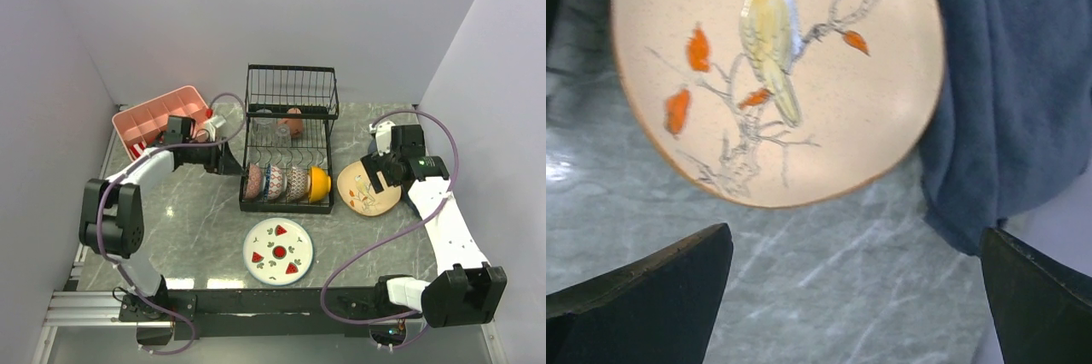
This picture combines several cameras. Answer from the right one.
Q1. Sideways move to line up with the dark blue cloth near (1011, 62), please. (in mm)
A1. 113 mm right

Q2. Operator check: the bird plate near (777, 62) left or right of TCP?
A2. Left

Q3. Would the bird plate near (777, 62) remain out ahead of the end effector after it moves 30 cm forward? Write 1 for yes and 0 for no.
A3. 0

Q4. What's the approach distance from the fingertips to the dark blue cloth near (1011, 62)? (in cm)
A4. Roughly 21 cm

